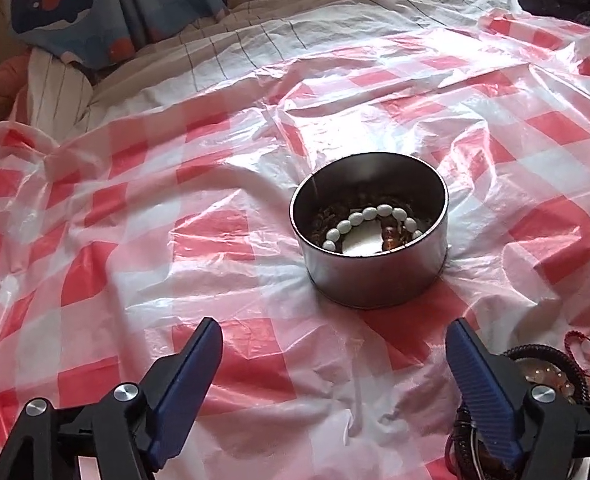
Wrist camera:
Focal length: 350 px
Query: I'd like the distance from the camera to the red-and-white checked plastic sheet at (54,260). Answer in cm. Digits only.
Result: 28.4
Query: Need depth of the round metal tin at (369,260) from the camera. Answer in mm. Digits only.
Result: 173
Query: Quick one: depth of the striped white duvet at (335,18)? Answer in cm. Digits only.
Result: 60.8
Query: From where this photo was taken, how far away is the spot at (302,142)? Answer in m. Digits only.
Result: 0.319
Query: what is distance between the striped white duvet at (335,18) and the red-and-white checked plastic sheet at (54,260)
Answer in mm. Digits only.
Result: 658
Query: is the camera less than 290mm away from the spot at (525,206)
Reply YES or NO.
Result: YES
